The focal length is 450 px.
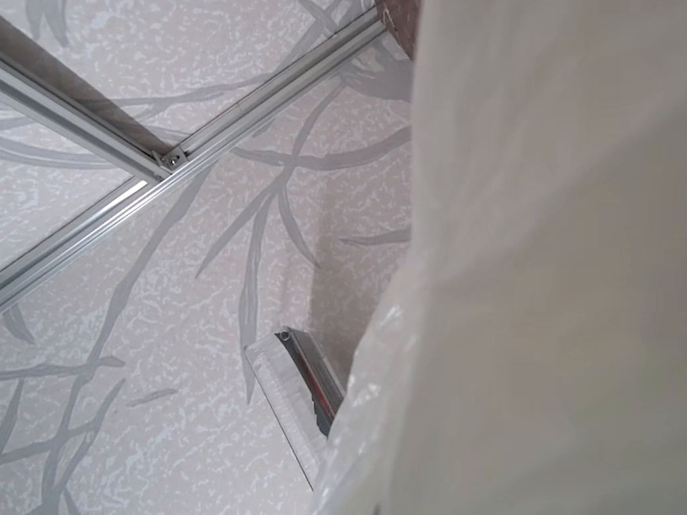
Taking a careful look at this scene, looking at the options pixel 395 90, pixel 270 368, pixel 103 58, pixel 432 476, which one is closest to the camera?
pixel 432 476

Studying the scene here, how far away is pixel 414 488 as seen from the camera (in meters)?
0.109

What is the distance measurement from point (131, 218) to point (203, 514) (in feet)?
1.343

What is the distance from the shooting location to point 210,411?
66.6cm

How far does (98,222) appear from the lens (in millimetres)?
725

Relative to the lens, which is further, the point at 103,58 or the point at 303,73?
the point at 303,73

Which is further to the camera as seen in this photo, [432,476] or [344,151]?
[344,151]

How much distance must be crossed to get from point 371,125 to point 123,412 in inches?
20.58

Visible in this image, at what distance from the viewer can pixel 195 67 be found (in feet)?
1.990

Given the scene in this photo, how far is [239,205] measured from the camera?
70.6 centimetres

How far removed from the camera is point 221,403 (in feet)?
2.179

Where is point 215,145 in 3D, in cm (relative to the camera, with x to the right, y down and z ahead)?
(-18.5, -15.6, 70.6)

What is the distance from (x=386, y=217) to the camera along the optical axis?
65.3cm

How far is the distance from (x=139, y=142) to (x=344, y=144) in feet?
0.912

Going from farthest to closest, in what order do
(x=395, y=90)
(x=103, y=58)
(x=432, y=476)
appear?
(x=395, y=90) → (x=103, y=58) → (x=432, y=476)

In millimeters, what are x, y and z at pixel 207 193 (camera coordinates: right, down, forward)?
(-198, -91, 720)

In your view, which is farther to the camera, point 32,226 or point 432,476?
point 32,226

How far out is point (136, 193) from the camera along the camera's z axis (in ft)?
2.350

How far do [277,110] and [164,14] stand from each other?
0.210m

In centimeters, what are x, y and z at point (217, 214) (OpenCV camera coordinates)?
(-18.2, -6.0, 71.1)

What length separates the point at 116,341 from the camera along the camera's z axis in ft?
2.343

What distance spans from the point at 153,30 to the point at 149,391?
44.5 centimetres

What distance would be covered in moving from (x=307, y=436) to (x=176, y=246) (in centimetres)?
32.7
